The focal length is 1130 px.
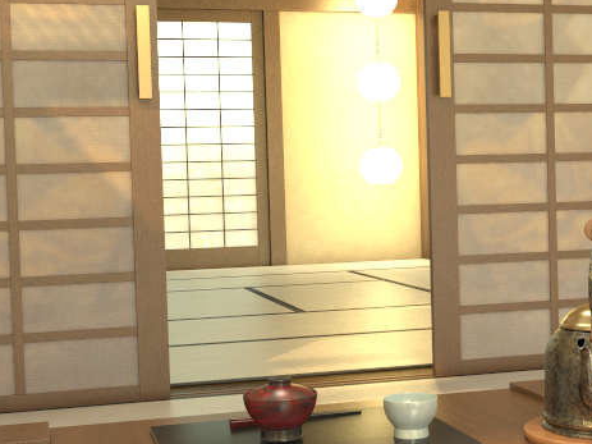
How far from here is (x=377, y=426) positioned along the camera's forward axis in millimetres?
1588

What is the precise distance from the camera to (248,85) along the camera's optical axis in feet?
32.7

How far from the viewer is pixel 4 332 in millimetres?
3702

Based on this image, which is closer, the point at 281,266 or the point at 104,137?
the point at 104,137

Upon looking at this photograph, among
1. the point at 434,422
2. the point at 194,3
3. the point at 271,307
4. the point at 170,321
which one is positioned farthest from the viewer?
the point at 194,3

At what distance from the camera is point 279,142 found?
9.97 m

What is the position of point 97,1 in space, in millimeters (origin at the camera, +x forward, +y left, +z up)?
(3735, 638, 711)

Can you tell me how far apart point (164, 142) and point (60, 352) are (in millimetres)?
6180

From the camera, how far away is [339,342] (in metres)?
4.96

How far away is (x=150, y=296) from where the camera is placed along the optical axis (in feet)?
12.4

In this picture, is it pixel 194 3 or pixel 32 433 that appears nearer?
pixel 32 433

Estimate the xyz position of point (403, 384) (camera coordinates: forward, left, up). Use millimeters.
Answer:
(3859, -368, -556)

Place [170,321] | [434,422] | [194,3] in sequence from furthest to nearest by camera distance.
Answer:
1. [194,3]
2. [170,321]
3. [434,422]

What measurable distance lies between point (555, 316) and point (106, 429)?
273 cm

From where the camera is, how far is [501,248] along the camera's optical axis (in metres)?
4.07

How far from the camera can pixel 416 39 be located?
1025 centimetres

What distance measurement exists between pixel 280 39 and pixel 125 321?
6.52 metres

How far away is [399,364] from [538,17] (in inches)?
54.9

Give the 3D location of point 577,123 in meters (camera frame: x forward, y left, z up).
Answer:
(4.13, -1.04, 0.36)

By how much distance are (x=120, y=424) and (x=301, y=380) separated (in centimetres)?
239

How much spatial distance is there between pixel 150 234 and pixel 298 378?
800 mm

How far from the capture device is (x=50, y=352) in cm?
373

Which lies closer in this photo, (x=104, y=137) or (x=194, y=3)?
(x=104, y=137)
